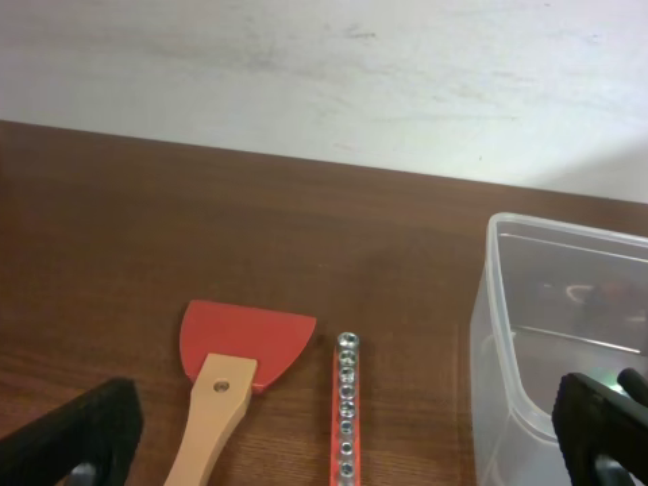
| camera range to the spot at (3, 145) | 0.58 m |
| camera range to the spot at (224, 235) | 0.45 m |
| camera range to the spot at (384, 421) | 0.28 m |
